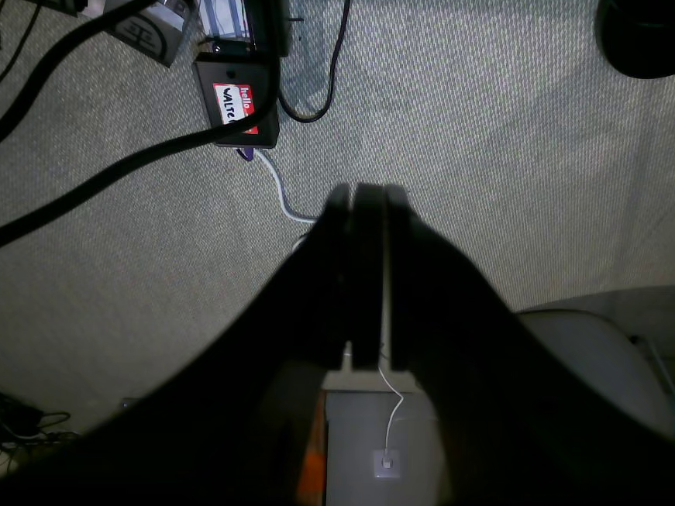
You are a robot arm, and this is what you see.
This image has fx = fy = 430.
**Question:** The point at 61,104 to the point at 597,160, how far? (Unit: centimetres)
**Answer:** 67.9

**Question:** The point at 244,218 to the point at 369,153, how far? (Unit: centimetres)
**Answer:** 21.5

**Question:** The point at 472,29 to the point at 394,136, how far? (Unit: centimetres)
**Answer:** 15.2

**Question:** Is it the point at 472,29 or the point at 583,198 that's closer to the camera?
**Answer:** point at 472,29

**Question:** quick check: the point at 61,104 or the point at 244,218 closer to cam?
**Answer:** point at 61,104

